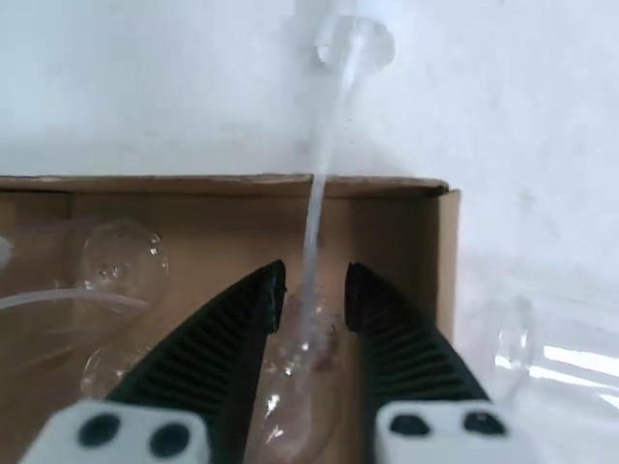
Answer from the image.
**Question:** Estimate the camera's range to pixel (596, 72). (in cm)
**Answer:** 14.6 cm

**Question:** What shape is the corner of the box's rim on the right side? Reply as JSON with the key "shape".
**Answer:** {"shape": "right angle"}

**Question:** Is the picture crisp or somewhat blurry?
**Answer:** Somewhat blurry.

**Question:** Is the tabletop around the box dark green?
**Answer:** No, it is white.

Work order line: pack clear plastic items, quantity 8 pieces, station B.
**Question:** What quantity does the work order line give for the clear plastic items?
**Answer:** The work order line gives a quantity of 8 pieces.

**Question:** The thin tube located at (324, 155) — depth in cm?
**Answer:** 16.8 cm

**Question:** Which one is farther, camera-wise: the bare bottle located at (546, 362) or pixel (448, 397)?
**Answer:** The bare bottle located at (546, 362)

